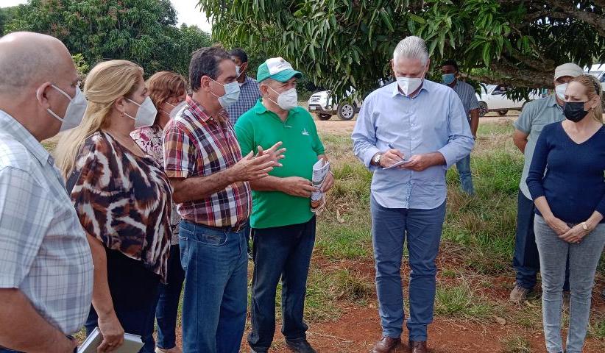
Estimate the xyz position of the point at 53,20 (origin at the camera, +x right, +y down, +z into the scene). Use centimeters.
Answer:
(-1050, -656, 2339)

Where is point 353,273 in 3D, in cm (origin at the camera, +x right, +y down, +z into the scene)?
(48, 92, 523)

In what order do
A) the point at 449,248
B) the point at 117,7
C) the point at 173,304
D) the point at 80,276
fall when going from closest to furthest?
1. the point at 80,276
2. the point at 173,304
3. the point at 449,248
4. the point at 117,7

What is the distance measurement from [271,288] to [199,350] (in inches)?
27.7

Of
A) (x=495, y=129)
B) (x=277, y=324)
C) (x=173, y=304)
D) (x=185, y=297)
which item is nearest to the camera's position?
(x=185, y=297)

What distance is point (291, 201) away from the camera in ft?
11.5

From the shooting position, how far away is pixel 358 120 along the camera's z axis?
396 centimetres

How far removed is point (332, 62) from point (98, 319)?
10.2ft

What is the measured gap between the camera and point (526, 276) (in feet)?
15.3

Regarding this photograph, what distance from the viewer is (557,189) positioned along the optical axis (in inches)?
135

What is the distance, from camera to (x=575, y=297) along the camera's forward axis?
11.6 ft

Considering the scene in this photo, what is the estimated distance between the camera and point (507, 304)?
4.59 metres

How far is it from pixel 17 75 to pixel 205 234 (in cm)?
146

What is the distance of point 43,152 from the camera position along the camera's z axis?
1727mm

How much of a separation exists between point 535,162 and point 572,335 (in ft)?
3.69

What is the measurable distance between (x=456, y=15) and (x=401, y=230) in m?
1.61

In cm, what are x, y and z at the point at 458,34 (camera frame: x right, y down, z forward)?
(112, -102, 400)

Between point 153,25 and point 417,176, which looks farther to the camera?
point 153,25

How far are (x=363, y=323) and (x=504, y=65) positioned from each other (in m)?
2.69

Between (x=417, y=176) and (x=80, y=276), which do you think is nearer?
(x=80, y=276)

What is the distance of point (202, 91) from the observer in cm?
305

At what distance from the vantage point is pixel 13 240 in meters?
1.53

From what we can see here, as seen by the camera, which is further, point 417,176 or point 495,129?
point 495,129
